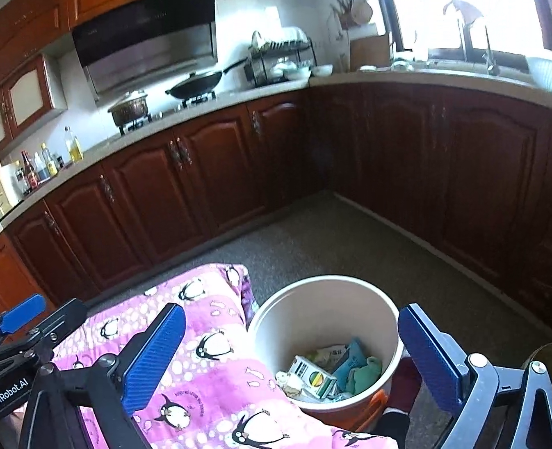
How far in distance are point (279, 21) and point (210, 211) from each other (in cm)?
155.7

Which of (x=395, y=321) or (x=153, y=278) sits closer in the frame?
(x=395, y=321)

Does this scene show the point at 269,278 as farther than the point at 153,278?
No

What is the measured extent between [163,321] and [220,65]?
1.869 m

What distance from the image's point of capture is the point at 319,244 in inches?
51.38

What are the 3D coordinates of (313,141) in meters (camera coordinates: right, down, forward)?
(0.227, -0.507, 1.476)

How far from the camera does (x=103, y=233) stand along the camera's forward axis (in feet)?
3.709

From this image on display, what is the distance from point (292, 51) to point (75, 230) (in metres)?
1.815

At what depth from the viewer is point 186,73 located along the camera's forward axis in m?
1.441

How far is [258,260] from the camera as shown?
1.321 meters

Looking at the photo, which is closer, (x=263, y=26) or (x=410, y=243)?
(x=410, y=243)

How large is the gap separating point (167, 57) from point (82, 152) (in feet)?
2.777

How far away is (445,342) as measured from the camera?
71 mm

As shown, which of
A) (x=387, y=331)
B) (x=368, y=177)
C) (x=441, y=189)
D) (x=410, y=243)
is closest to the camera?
(x=387, y=331)

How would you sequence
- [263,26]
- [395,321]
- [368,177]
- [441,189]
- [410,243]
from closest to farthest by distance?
[395,321]
[441,189]
[410,243]
[368,177]
[263,26]

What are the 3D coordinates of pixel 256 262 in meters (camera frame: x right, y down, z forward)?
(-0.102, 0.195, 1.310)

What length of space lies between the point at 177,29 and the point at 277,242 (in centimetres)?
150.7

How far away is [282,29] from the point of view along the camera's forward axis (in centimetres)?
140.1

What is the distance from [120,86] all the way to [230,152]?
3.134 ft

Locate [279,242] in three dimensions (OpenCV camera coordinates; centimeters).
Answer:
(2.1, 10.1, 140.2)

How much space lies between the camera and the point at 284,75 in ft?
4.929

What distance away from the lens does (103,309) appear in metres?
1.197

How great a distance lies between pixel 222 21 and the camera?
1359mm
